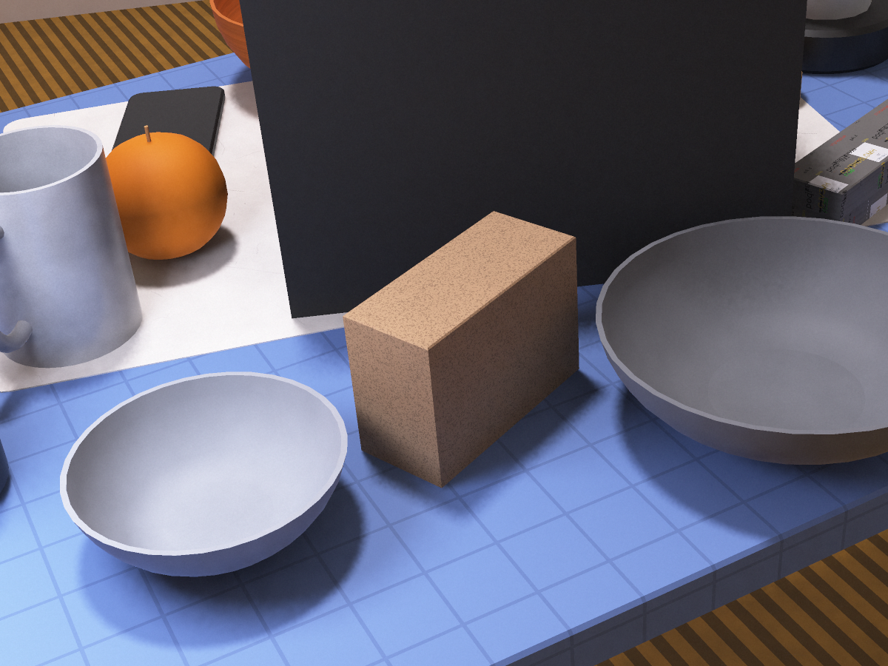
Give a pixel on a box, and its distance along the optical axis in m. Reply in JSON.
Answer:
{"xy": [464, 345], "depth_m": 0.655}

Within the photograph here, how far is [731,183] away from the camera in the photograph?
2.601 feet

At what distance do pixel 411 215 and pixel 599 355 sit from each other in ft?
0.440

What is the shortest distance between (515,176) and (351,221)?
97mm

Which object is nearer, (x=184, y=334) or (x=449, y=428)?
(x=449, y=428)

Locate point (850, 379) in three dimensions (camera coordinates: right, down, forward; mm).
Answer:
(214, 25, 721)

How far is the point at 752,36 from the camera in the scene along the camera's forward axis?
29.28 inches

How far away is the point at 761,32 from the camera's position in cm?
74.3

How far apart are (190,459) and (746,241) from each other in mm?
329

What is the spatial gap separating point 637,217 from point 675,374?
0.375ft

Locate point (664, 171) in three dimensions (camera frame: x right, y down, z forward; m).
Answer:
(0.126, -0.093, 0.785)

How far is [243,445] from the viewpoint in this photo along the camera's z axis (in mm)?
701

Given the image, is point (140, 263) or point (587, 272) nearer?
point (587, 272)

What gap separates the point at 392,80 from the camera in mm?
739

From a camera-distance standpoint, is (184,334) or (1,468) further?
(184,334)

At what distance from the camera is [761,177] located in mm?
793

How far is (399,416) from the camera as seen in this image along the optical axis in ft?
2.205

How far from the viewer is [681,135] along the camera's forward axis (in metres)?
0.773
